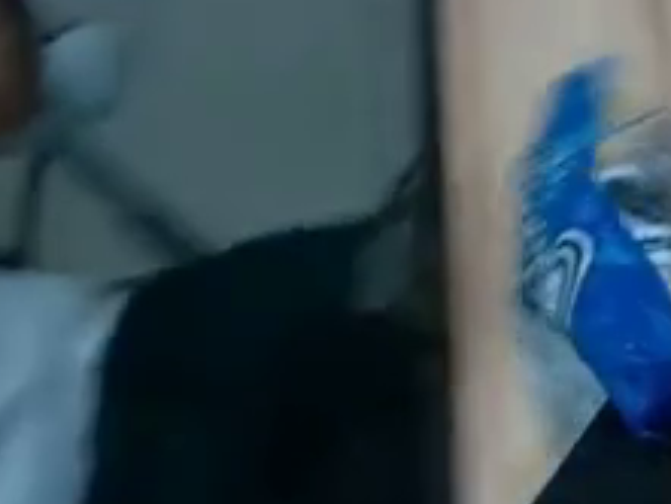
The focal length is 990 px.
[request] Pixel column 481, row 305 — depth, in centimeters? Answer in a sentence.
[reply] The depth of pixel column 481, row 305 is 52.2 centimeters.
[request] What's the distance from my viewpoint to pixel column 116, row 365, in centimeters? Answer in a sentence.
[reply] From the lens, pixel column 116, row 365 is about 95.8 centimeters away.
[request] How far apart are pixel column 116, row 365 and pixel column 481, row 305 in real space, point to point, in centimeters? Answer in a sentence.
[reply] The 3D distance between pixel column 116, row 365 and pixel column 481, row 305 comes to 51.7 centimeters.
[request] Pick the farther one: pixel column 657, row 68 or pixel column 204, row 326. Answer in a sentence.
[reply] For pixel column 657, row 68 versus pixel column 204, row 326, the deeper object is pixel column 204, row 326.
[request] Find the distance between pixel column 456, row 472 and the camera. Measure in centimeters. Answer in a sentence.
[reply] From the look of it, pixel column 456, row 472 is 49.1 centimeters from the camera.
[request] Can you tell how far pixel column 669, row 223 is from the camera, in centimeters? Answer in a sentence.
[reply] Pixel column 669, row 223 sits 46.1 centimeters from the camera.
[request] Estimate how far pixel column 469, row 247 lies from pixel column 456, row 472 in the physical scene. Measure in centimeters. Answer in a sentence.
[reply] A string stretched from pixel column 456, row 472 to pixel column 469, row 247 would measure 12.5 centimeters.
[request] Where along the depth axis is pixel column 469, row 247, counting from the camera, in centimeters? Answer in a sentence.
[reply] The range from the camera to pixel column 469, row 247 is 54.4 centimeters.
